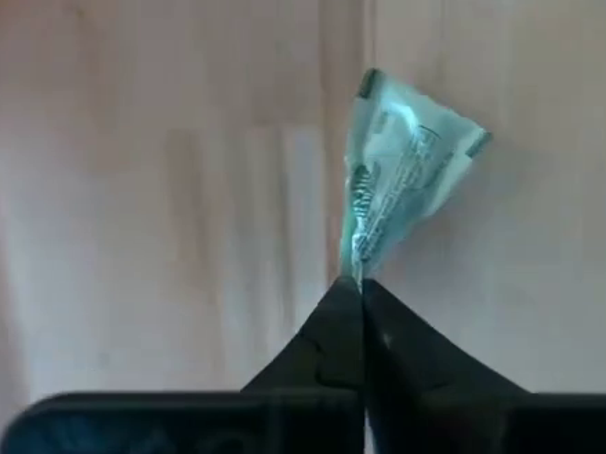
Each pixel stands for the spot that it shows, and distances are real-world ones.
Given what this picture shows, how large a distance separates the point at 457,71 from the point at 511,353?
0.074 m

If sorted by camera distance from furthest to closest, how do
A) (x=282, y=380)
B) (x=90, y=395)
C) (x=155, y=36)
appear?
(x=155, y=36) > (x=282, y=380) > (x=90, y=395)

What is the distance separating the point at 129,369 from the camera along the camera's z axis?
0.125 meters

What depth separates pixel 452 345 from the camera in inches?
2.85

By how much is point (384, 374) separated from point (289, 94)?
0.066 m

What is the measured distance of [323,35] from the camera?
0.102 meters

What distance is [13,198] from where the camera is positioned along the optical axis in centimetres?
11.6

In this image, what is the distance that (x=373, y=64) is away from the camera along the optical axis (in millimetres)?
102

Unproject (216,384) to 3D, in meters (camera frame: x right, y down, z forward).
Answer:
(-0.024, 0.043, 0.124)

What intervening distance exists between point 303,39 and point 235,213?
1.74 inches

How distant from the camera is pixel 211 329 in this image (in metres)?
0.120

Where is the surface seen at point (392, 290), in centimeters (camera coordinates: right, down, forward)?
(2.3, 1.6, 11.4)

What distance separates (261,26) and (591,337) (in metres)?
0.113

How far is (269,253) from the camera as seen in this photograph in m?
0.114

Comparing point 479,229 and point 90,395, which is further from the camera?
point 479,229

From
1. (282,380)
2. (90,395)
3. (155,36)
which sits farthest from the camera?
(155,36)

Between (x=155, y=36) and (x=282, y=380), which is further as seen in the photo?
(x=155, y=36)

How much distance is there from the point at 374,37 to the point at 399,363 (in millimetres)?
72

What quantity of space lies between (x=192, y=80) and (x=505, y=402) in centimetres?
9.5

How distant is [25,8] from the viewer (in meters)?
0.106

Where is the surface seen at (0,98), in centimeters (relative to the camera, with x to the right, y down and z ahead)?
(-7.3, -3.1, 11.1)

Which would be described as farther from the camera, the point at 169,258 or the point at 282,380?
the point at 169,258

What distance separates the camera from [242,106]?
10.7 centimetres
